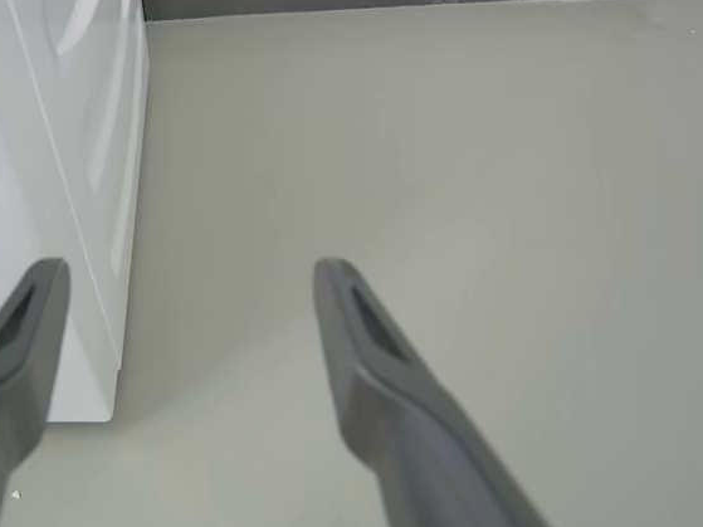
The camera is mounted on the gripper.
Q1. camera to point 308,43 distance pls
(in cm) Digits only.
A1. 82.1

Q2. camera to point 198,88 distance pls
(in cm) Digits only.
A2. 74.5

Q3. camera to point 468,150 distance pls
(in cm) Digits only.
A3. 71.8

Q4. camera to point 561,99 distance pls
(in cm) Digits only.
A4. 78.6

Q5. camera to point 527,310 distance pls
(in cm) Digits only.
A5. 59.9

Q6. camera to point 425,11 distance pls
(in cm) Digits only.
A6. 88.0

